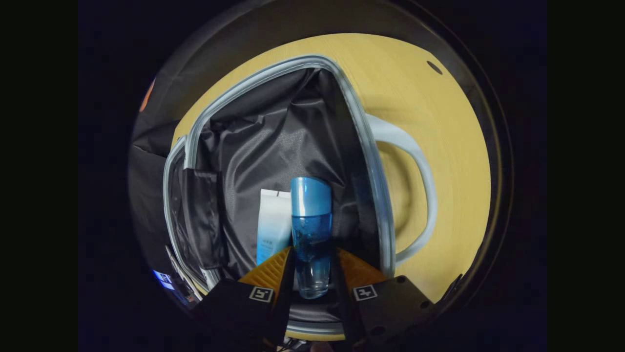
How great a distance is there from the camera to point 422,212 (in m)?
0.202

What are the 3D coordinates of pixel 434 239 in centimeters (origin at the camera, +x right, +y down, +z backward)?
(21.1, 9.2, -19.6)

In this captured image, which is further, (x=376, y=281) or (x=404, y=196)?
(x=404, y=196)

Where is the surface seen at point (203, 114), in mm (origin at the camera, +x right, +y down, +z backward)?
(-168, -138, -188)

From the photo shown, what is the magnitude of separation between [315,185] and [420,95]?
31.3cm

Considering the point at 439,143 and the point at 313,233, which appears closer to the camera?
the point at 313,233

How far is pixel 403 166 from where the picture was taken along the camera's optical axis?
0.701 ft

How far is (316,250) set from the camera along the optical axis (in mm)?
126

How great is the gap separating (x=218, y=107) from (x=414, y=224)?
361 millimetres

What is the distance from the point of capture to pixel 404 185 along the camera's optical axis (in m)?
0.213

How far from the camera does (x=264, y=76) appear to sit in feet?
0.495

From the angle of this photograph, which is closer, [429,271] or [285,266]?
[285,266]

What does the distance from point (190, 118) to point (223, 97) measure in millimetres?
374

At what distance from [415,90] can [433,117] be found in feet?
0.252

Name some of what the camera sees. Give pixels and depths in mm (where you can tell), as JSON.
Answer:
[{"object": "suitcase", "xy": [341, 97]}, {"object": "blue bottle", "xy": [311, 230], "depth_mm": 130}, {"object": "white-and-blue tube", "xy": [270, 227]}, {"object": "handle", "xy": [415, 195], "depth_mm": 209}, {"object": "table", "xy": [439, 122]}]

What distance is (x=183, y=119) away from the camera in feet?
1.324

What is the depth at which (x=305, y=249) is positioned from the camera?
127 millimetres

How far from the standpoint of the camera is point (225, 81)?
33.0cm
